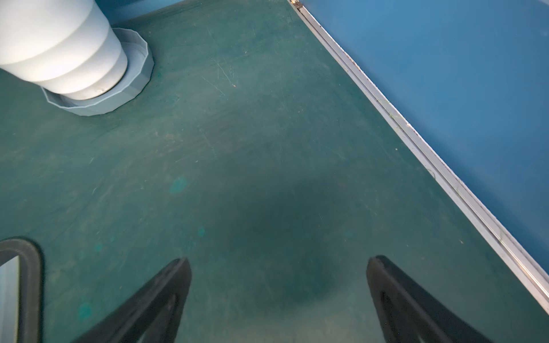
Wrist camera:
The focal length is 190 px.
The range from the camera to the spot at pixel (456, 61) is 17.8 centimeters.
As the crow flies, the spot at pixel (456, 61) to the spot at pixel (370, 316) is 22.4 centimeters.
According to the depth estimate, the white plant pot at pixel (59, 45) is 18.2 centimeters from the camera.
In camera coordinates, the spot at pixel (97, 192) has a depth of 20.2 centimeters.
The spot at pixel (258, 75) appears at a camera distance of 26.3 centimeters.
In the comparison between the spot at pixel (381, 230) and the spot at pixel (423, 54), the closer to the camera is the spot at pixel (381, 230).
